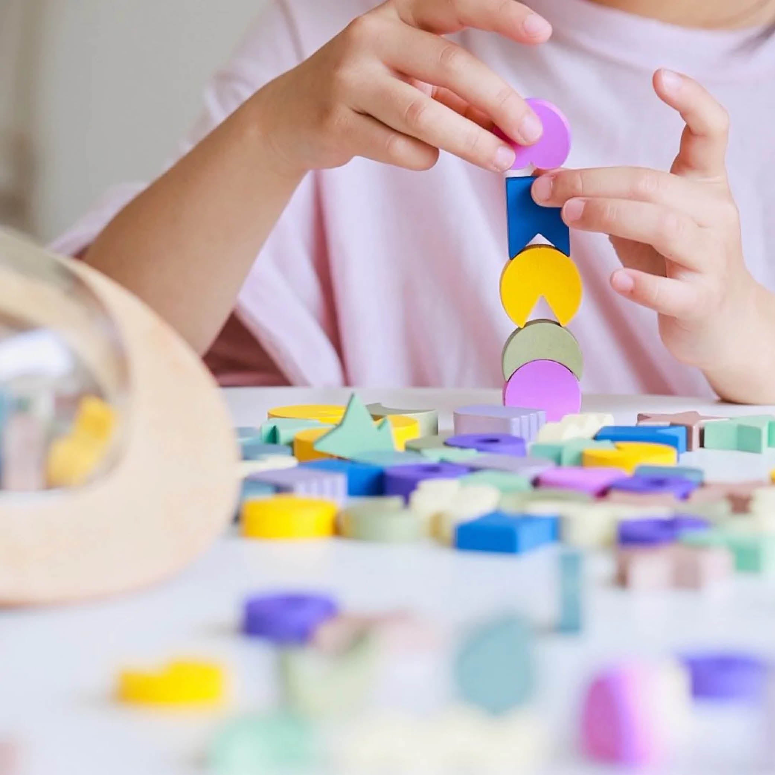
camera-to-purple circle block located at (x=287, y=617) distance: 45 cm
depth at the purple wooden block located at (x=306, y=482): 57 cm
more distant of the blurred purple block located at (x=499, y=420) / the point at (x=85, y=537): the blurred purple block located at (x=499, y=420)
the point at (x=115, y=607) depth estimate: 48 cm
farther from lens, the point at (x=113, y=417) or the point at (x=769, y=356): the point at (x=769, y=356)
